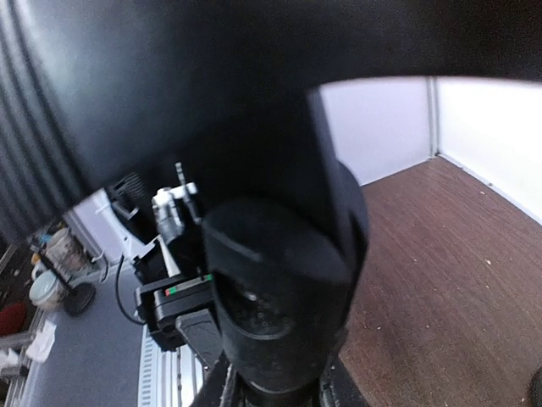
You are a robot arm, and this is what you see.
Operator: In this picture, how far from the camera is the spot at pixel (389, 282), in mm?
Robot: 454
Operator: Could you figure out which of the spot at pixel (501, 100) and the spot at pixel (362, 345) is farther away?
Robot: spot at pixel (501, 100)
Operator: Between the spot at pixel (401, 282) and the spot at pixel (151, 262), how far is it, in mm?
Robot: 432
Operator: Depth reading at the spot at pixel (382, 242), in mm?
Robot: 533
